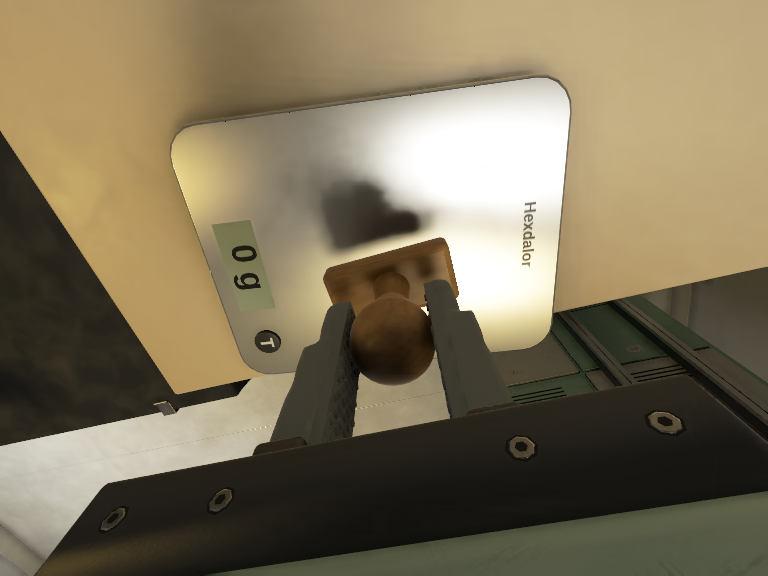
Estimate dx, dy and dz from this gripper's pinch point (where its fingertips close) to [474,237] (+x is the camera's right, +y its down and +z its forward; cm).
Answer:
(5.1, -4.1, 6.3)

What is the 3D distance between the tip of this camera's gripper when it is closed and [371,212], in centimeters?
7.9

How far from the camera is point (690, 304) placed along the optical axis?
1177 millimetres

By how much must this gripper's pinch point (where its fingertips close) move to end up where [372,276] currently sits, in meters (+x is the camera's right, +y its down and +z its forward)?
(-0.009, -0.016, 0.016)

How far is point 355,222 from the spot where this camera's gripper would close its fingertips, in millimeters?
80

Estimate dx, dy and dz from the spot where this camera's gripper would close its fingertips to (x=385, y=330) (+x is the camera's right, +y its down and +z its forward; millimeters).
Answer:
(-3, 4, -36)

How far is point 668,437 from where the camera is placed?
0.050 m

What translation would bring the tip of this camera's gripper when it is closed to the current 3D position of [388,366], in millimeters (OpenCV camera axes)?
(-2, 16, -36)

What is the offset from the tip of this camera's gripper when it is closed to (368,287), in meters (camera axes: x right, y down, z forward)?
(-0.011, -0.010, 0.018)

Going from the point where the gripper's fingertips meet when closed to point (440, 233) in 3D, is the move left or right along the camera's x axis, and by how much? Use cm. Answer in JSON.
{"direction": "right", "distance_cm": 3.1}

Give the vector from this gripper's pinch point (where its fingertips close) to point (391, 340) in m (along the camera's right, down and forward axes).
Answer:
(-0.001, 0.007, -0.036)

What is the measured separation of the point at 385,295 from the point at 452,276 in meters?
0.042

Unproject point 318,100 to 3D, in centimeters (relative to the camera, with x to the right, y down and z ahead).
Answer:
(-3.7, -10.6, 20.0)

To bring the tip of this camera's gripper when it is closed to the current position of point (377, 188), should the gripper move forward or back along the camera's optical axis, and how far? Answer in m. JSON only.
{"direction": "forward", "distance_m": 0.051}

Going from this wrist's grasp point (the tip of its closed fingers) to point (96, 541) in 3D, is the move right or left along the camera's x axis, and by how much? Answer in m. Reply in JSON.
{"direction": "left", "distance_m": 0.052}

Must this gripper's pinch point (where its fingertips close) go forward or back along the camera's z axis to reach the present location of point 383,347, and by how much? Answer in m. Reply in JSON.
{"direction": "back", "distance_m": 0.036}

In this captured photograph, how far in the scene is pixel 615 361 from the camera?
741mm

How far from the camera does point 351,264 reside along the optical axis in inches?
6.80

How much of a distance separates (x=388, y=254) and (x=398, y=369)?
6.8 cm
